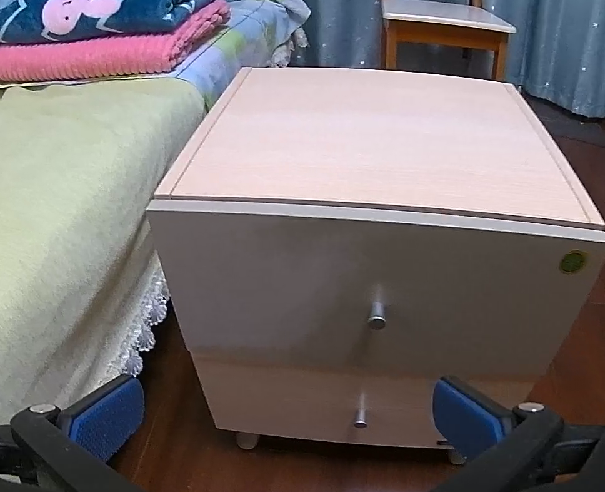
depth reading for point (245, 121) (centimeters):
49
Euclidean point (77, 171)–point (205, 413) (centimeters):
42
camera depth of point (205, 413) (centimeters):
71
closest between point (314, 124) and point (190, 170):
point (190, 170)
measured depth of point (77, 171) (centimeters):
56
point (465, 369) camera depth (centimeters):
45
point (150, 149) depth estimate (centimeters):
66
